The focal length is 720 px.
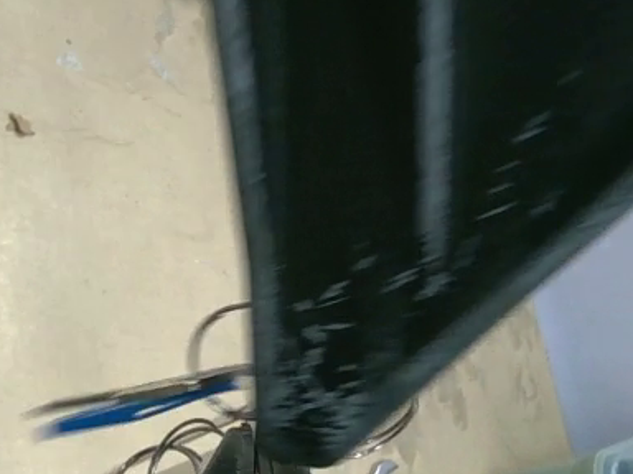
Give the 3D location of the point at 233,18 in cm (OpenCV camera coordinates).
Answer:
(-1.0, -2.5, 8.3)

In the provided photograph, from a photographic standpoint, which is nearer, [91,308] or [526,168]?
[526,168]

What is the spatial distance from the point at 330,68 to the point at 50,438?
1.067 ft

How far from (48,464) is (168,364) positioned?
0.312 feet

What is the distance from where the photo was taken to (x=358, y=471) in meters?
0.51

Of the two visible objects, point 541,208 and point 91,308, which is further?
point 91,308

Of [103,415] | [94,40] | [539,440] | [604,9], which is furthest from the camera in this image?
[539,440]

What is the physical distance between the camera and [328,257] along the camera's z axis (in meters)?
0.09

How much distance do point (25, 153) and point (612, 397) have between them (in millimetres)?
618

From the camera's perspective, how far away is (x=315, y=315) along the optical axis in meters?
0.09

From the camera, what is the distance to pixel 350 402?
9.5cm

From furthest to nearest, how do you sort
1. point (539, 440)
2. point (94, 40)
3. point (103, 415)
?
point (539, 440) > point (94, 40) > point (103, 415)

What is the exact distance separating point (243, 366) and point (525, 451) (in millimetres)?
363

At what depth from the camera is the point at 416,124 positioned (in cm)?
8.5

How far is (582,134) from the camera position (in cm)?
8.2

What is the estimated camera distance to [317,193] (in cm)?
9.0

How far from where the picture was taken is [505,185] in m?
0.09

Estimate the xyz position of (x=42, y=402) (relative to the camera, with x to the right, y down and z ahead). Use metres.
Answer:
(-0.142, 0.086, 0.356)

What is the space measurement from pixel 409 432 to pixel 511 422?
157mm

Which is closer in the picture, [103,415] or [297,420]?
[297,420]

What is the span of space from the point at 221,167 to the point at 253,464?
41.9 centimetres

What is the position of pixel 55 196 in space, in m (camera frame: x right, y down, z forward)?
(-0.150, -0.023, 0.402)

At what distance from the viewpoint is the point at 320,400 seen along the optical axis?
96mm
